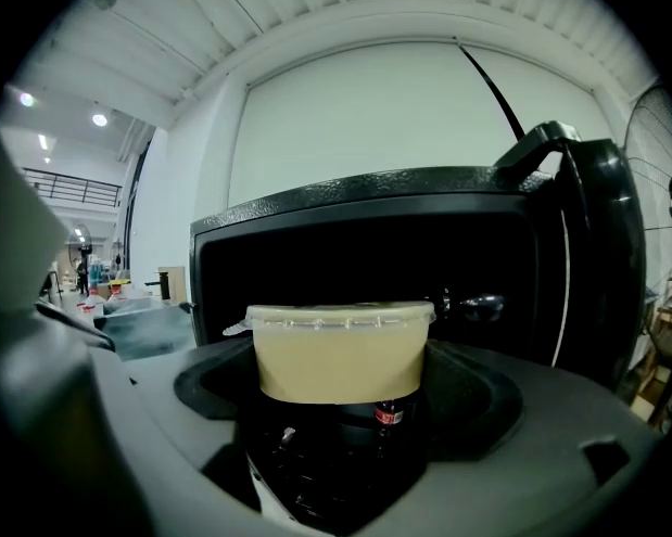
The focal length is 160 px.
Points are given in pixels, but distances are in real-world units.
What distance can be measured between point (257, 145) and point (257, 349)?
1242mm

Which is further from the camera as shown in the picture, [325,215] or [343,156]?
[343,156]

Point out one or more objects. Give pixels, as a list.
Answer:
- mini fridge (344, 259)

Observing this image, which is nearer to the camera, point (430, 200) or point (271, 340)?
point (271, 340)

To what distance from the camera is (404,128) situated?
578 millimetres

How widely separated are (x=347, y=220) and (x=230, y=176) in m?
1.268

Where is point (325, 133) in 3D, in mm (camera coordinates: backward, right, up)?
(-702, -56, 697)

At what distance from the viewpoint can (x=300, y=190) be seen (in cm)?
11.8

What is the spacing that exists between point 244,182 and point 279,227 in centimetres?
105.8

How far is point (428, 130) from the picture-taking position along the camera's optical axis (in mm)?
544

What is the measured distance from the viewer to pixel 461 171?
3.23 inches

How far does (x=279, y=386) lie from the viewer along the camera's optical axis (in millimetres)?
63

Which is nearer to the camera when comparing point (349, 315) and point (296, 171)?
point (349, 315)

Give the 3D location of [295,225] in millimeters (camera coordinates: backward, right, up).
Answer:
(-120, -31, 33)

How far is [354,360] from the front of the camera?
0.062 m

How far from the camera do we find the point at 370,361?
0.203ft

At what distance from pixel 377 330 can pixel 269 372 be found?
0.169ft

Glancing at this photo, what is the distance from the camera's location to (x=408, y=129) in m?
0.571
